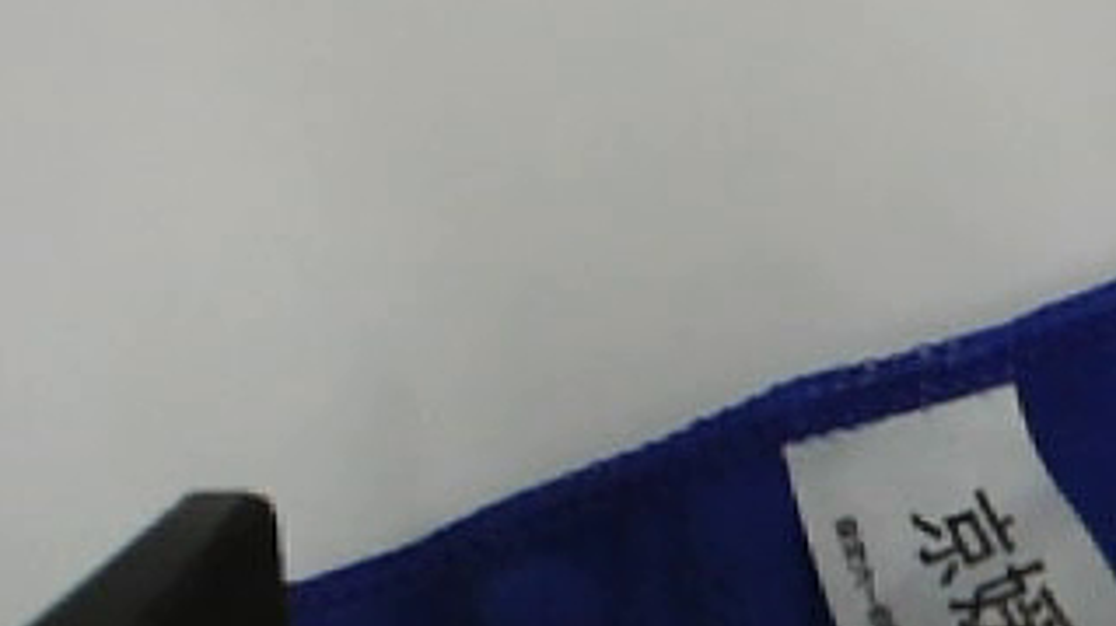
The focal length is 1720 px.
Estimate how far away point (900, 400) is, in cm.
18.6
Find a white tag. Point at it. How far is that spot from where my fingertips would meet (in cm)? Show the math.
Where the fingertips would meet: at (716, 611), depth ≈ 12.1 cm
White tag: at (946, 575), depth ≈ 17.5 cm
Ahead = object depth − fingertip depth = 17.5 − 12.1 = 5.4 cm
Right of the fingertips ≈ 2.3 cm
Down from the fingertips ≈ 1.1 cm
Straight-line distance = √(ahead² + right² + down²) = √(5.4² + 2.3² + 1.1²) = 6.0 cm
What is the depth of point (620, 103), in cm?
21.2
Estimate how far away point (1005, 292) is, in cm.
19.3
